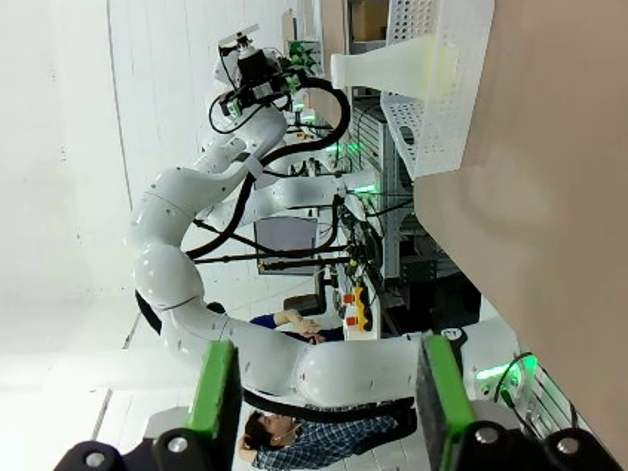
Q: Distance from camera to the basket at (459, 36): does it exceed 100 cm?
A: No.
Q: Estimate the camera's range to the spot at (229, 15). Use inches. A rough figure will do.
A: 159 in.
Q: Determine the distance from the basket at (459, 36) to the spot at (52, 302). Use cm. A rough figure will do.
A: 472 cm.
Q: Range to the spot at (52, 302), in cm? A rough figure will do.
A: 448 cm.
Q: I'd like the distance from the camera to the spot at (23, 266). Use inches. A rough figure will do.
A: 169 in.
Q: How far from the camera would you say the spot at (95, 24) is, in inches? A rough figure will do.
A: 150 in.
